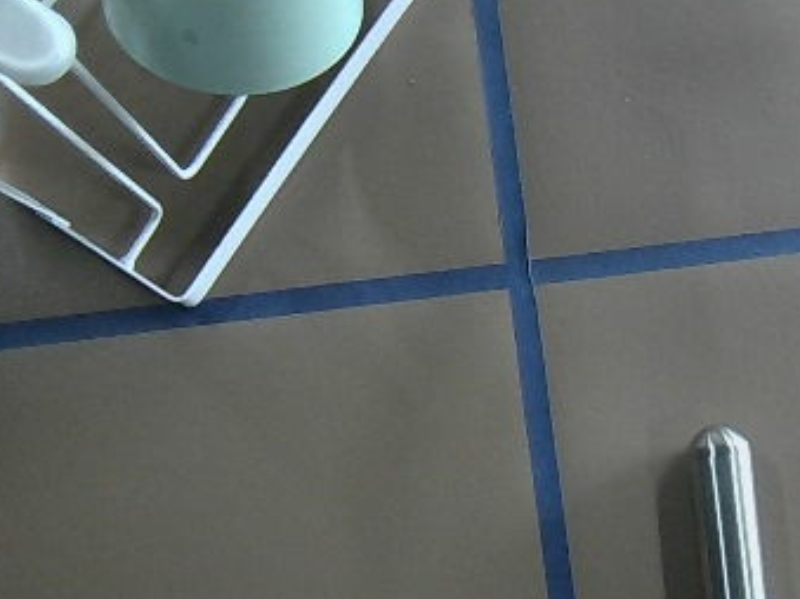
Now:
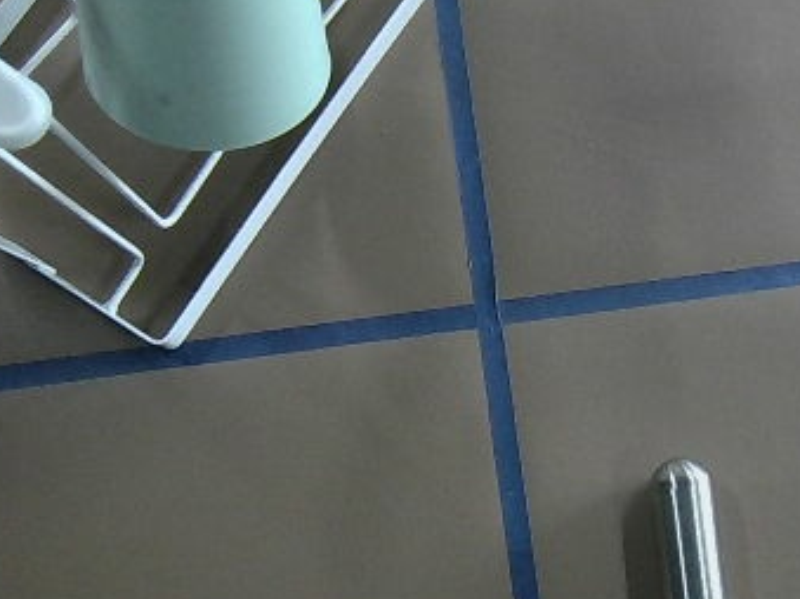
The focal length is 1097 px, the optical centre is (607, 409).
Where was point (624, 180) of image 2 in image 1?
[662, 135]
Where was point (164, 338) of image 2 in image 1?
[182, 295]
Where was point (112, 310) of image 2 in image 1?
[128, 265]
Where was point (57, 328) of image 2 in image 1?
[71, 284]
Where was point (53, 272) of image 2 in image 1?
[67, 224]
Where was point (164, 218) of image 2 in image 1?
[183, 168]
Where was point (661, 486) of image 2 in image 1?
[699, 454]
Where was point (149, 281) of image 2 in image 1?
[168, 235]
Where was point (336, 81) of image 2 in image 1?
[366, 24]
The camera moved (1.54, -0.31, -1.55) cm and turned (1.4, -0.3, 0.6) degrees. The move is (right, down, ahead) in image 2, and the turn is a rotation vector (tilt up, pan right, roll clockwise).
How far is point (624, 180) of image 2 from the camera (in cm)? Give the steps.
Match in image 1: (662, 135)
Lens distortion: small
Without the rotation = (662, 135) rotated by (-1.4, 0.3, -0.6) degrees = (665, 163)
Disparity in x = 665 - 624 = 41 px
Pixels from centre = 665 - 607 = 58 px
Depth = (focal length * move right - pixels from centre * move ahead) / disparity = (1097 * 1.54 - 58 * (-1.55)) / 41 = (1689.38 - (-89.9)) / 41 = 1779.28 / 41 = 43.4 cm
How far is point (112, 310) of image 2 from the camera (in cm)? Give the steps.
Match in image 1: (128, 265)
Lens distortion: small
Without the rotation = (128, 265) rotated by (-1.4, 0.3, -0.6) degrees = (135, 297)
Disparity in x = 135 - 112 = 23 px
Pixels from centre = 135 - 607 = -472 px
Depth = (focal length * move right - pixels from centre * move ahead) / disparity = (1097 * 1.54 - (-472) * (-1.55)) / 23 = (1689.38 - 731.6) / 23 = 957.78 / 23 = 41.6 cm
